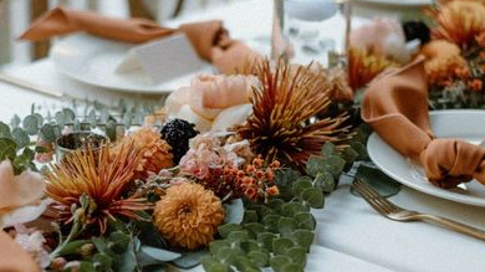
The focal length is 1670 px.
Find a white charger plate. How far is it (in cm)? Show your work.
Pixel: (105, 63)
Endpoints: (51, 47), (185, 85)
Apparent span = sqrt((185 - 51)^2 + (85 - 47)^2) = 139 px
Real span: about 17.4 cm
Distance = focal length * real span / apparent span = 1670 * 17.4 / 139 = 209.1 cm
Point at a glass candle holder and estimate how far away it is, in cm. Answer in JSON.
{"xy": [312, 1], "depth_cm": 192.7}
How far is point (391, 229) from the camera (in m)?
1.630
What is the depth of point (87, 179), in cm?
154.0
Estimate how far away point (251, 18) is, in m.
2.386
